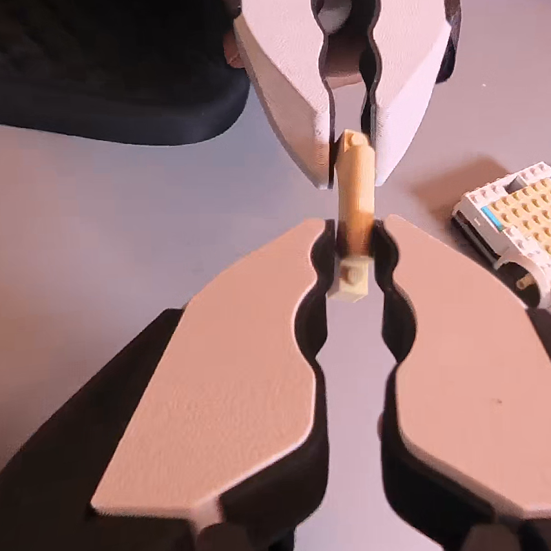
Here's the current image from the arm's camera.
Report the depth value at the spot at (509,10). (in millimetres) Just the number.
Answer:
381
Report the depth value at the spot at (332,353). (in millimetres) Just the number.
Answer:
211
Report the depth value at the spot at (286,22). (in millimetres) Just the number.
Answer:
152
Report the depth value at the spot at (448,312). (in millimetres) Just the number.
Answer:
91
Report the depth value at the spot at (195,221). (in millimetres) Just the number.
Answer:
235
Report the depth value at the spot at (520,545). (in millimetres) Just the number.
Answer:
59
